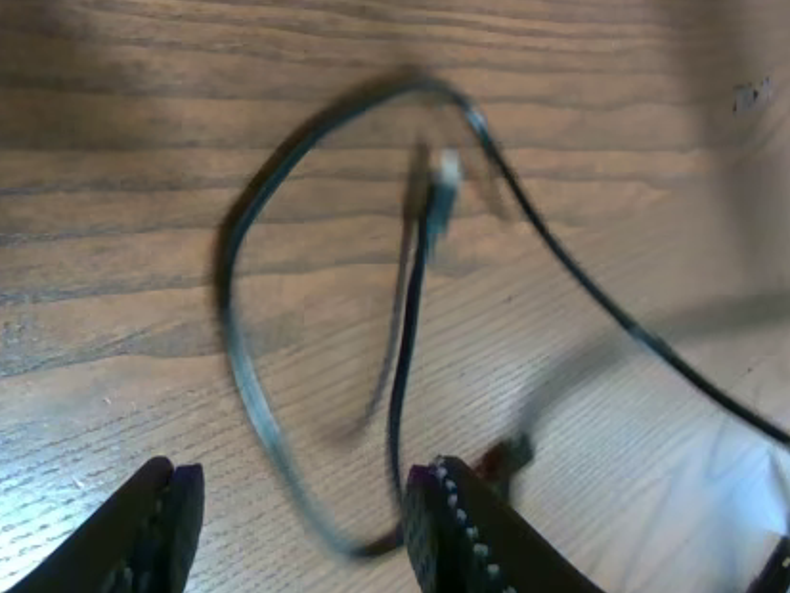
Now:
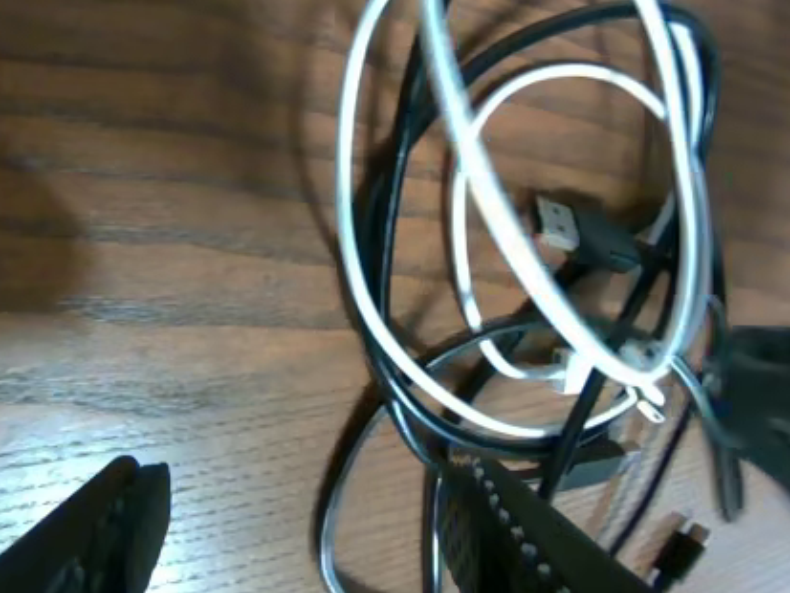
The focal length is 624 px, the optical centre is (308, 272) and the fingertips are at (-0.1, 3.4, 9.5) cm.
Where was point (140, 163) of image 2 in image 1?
out of view
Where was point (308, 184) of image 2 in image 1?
[27, 222]
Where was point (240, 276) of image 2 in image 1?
out of view
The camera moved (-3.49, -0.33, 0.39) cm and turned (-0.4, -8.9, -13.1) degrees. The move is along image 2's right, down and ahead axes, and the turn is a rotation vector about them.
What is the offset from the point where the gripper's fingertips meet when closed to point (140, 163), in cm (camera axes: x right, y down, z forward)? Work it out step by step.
Match in image 1: out of view, so can't triangulate
Estimated depth ≈ 11.8 cm
Right of the camera = (x − centre x) × depth / focal length = (140 − 308) × 11.8 / 624 = -3.2 cm
Down from the camera = (y − centre y) × depth / focal length = (163 − 272) × 11.8 / 624 = -2.1 cm
Offset = (right, down, depth) − fingertips = (-3.2, -2.1, 11.8) − (-0.1, 3.4, 9.5) = (-3.1, -5.5, 2.3) cm
Between the fingers? no
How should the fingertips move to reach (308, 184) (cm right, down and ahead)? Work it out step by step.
Match in image 1: (27, 222)
Lens distortion: small
Without the rotation = (27, 222) rotated by (0.4, 8.9, 13.1) degrees = (154, 172)
Shift in x = 154 − 308 = -154 px
Pixels from centre = 154 − 308 = -154 px
Depth = (focal length × move right − pixels from centre × move ahead) / shift = (624 × (-3.49) − (-154) × 0.39) / (-154) = (-2177.76 − (-60.06)) / (-154) = -2117.7 / (-154) = 13.8 cm
Right of the camera = (x − centre x) × depth / focal length = (308 − 308) × 13.8 / 624 = 0.0 cm
Down from the camera = (y − centre y) × depth / focal length = (184 − 272) × 13.8 / 624 = -1.9 cm
Offset = (right, down, depth) − fingertips = (0.0, -1.9, 13.8) − (-0.1, 3.4, 9.5) = (0.1, -5.3, 4.3) cm
Between the fingers? no
